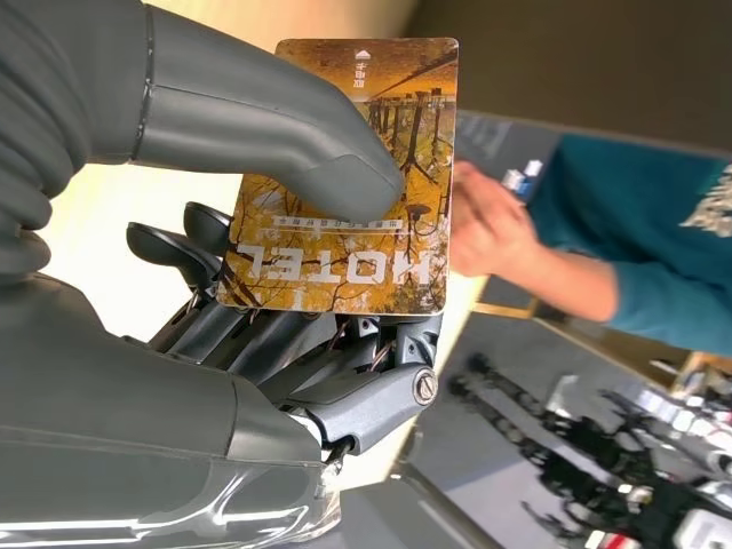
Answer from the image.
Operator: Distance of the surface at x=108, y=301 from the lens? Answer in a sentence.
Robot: The surface at x=108, y=301 lies at roughly 29.0 cm from the camera.
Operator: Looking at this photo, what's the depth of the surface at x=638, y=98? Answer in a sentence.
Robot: Looking through the camera, the surface at x=638, y=98 is about 17.4 cm away.
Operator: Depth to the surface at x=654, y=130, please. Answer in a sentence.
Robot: The camera depth at the surface at x=654, y=130 is 16.9 cm.
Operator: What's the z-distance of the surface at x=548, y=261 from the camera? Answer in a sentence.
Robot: The surface at x=548, y=261 appears at a camera distance of 53.4 cm.
